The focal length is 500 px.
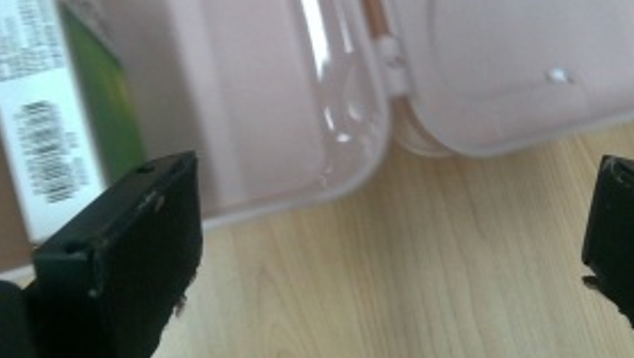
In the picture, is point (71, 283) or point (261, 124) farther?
point (261, 124)

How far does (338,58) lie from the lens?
0.935 ft

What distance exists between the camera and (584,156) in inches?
11.72

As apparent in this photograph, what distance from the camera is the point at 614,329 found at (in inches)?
11.68

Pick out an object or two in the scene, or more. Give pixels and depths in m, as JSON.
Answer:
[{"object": "carton", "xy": [14, 58], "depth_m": 0.179}]

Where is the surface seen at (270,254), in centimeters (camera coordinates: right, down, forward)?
(-2.6, 4.2, 28.2)

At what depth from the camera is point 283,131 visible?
11.15 inches

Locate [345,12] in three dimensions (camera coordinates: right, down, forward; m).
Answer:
(0.017, -0.096, 0.282)

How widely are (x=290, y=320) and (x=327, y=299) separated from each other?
0.02m

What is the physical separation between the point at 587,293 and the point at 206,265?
0.23 metres

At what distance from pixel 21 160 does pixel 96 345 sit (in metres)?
0.14

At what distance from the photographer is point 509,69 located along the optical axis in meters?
0.29

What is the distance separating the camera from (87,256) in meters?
0.06

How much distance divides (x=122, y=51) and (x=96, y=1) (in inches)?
1.11

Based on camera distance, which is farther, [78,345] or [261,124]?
[261,124]

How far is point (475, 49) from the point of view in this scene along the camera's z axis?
293 mm

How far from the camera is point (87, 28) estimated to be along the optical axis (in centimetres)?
22.1
